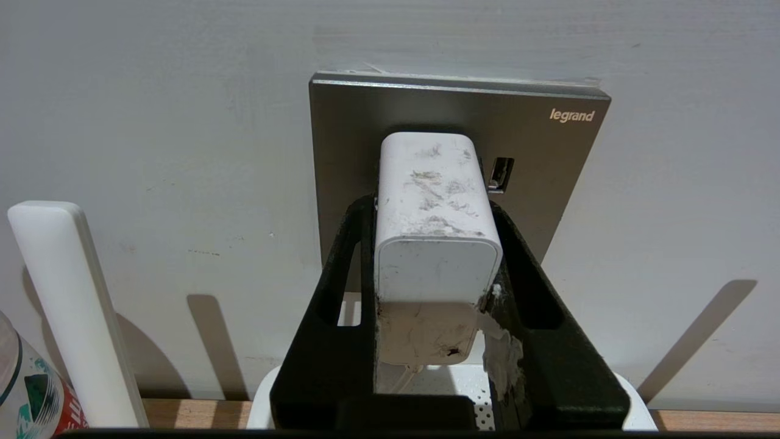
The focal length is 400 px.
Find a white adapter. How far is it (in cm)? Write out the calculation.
Position in the image: (437, 252)
Edge pixels: (375, 247), (501, 251)
Apparent size = sqrt((501 - 375)^2 + (251 - 247)^2) = 126 px
Physical size: about 2.9 cm
Distance from the camera = focal length * physical size / apparent size = 400 * 2.9 / 126 = 9.2 cm
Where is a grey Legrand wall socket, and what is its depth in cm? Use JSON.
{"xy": [529, 122], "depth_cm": 11.5}
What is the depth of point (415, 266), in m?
0.095
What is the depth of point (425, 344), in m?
0.116
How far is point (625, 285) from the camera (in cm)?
17.2
